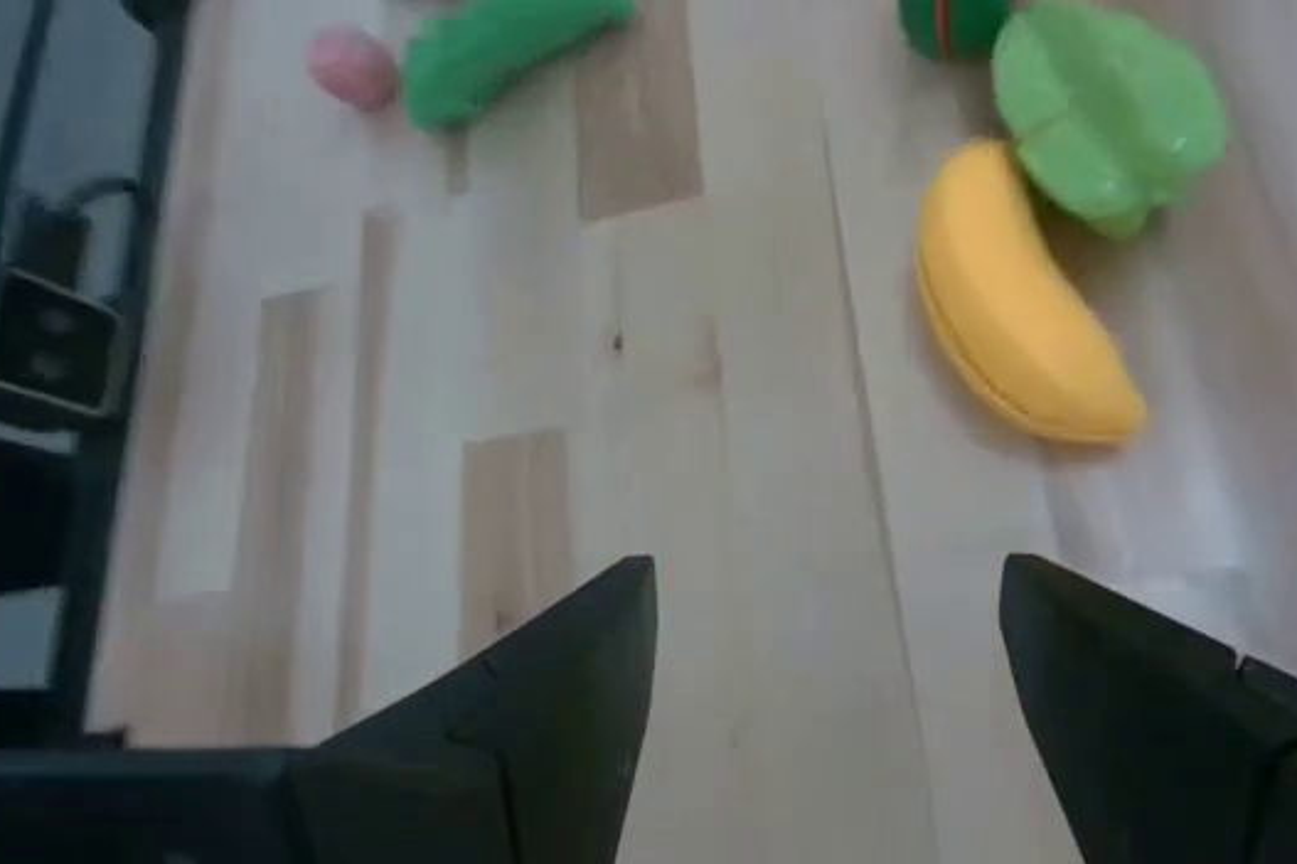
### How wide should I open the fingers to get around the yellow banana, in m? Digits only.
0.037

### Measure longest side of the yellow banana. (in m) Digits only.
0.083

